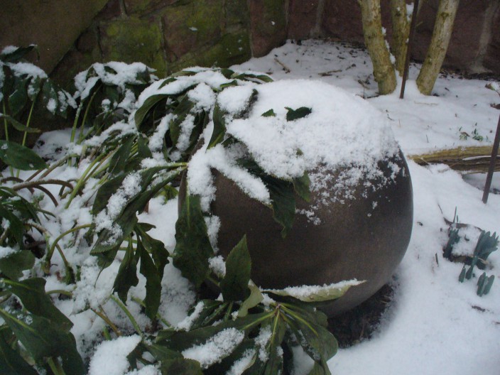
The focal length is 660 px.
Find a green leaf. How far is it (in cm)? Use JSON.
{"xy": [317, 292], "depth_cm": 101.0}
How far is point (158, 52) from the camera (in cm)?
189.5
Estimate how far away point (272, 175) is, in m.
1.001
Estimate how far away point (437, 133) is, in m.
1.733
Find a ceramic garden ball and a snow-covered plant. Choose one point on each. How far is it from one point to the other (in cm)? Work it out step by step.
Ceramic garden ball: at (319, 163), depth ≈ 103.2 cm
Snow-covered plant: at (107, 95), depth ≈ 162.2 cm
Gap in the image plane ≈ 49.2 cm
Depth gap = 162.2 − 103.2 = 59.0 cm
Straight-line distance = √(gap in the image plane² + depth gap²) = √(49.2² + 59.0²) = 76.8 cm
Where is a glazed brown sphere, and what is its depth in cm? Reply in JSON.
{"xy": [326, 236], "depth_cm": 102.5}
